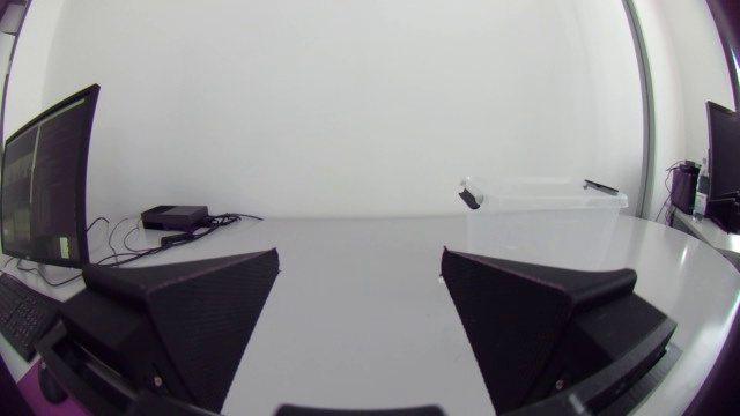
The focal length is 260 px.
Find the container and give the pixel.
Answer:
(541, 214)

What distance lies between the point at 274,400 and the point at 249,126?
0.754 metres

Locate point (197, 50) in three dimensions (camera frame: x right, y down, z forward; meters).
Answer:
(-0.581, -0.496, 0.713)

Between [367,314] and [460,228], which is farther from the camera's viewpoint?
[460,228]

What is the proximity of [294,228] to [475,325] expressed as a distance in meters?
0.705

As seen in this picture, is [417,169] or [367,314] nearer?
[367,314]

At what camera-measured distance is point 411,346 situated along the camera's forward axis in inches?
11.12

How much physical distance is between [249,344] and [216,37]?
0.917 metres

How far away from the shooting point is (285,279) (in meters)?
0.453

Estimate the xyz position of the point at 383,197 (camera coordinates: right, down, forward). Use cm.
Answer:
(7.4, 2.6, 80.6)

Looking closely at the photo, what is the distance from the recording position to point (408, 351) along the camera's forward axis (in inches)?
10.72

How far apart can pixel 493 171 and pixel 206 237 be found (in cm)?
90.8

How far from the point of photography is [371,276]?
464mm

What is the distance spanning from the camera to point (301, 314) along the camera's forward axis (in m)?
0.352

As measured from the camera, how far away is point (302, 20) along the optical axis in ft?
2.289

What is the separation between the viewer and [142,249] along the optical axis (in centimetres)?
52.5

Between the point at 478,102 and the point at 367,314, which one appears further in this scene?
the point at 478,102

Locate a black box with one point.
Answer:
[174, 216]

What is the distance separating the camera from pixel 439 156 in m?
0.781
